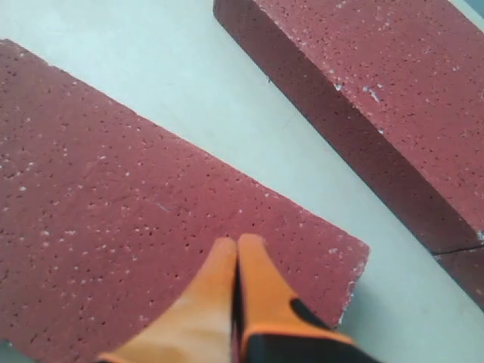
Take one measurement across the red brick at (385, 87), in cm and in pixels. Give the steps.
Actual size ≈ 12.4 cm
Edges: (328, 141), (463, 16)
Size in pixels = sqrt((463 - 328)^2 + (141 - 16)^2) = 184 px
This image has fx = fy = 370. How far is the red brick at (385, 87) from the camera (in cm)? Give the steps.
Depth = focal length * actual size / size in pixels = 370 * 12.4 / 184 = 24.9 cm
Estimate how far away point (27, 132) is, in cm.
18.6
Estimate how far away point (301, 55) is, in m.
0.231
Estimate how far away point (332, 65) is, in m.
0.229
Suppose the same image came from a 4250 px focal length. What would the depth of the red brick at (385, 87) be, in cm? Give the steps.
Depth = focal length * actual size / size in pixels = 4250 * 12.4 / 184 = 286.4 cm
